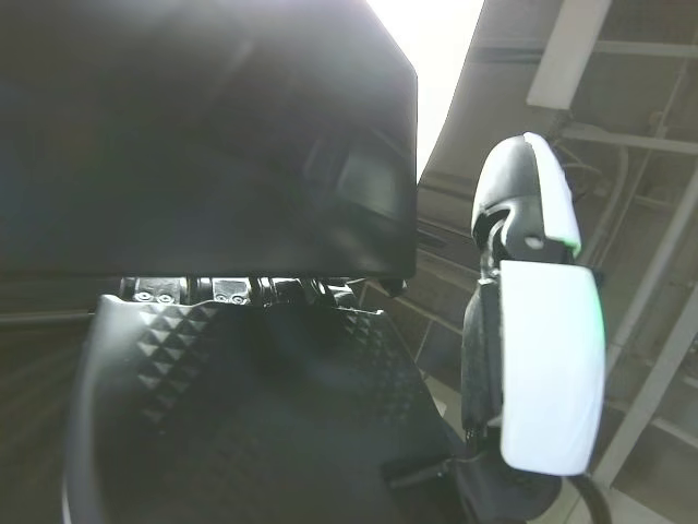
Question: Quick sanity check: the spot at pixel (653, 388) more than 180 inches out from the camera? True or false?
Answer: False

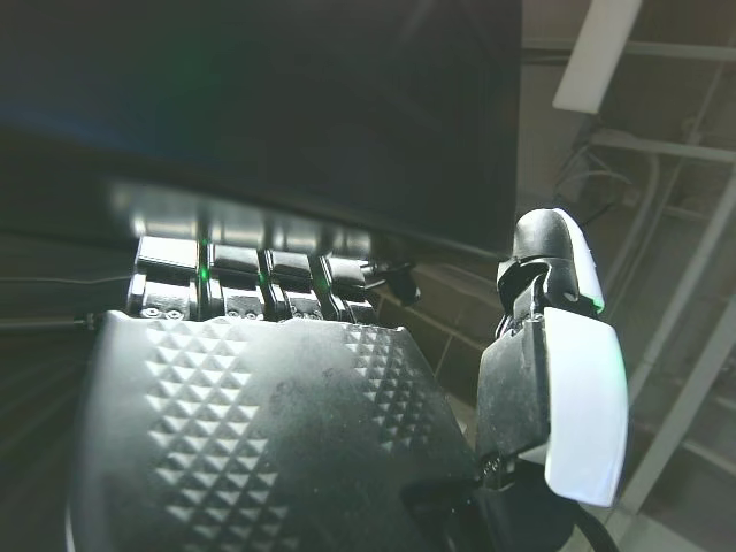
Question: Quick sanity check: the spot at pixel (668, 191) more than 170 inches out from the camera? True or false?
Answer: False

